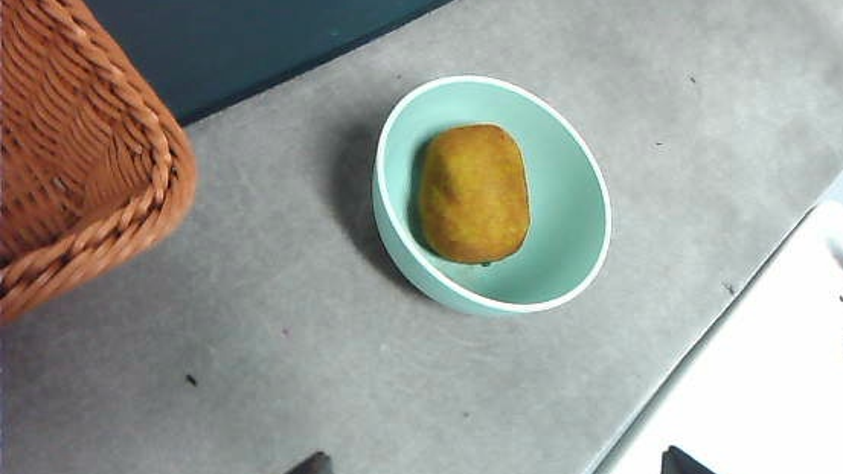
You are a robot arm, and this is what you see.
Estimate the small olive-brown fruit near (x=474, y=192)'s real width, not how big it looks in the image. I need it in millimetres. 54 mm
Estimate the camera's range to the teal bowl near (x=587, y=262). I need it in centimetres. 33.8 cm
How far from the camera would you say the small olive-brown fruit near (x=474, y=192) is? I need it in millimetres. 324 mm
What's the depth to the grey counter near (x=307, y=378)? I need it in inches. 12.1 in
